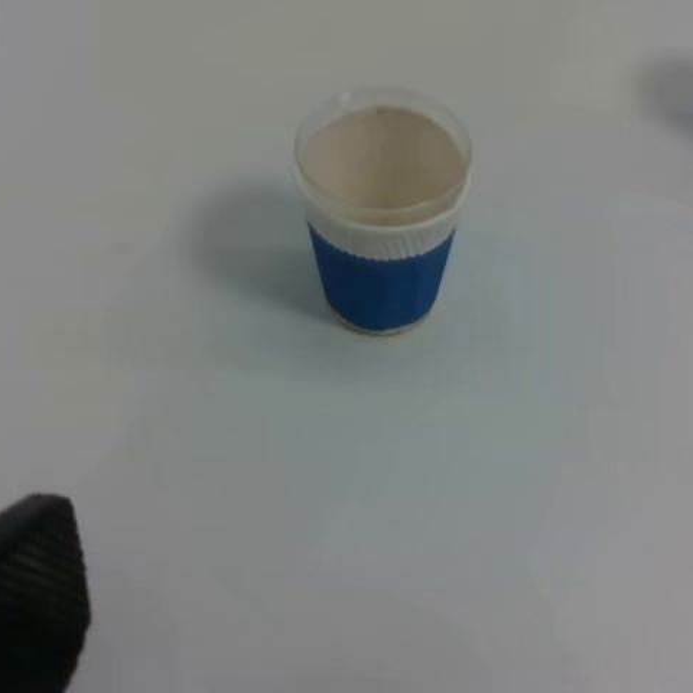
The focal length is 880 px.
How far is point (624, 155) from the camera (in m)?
0.507
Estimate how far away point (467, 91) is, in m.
0.542
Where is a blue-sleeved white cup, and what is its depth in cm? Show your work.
Pixel: (384, 155)
Opposite edges: (383, 88), (383, 334)
Apparent size = 334 − 88 = 246 px
Physical size ≈ 11.3 cm
Depth = focal length × physical size ÷ apparent size = 880 × 11.3 ÷ 246 = 40.4 cm
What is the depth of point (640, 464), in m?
0.382
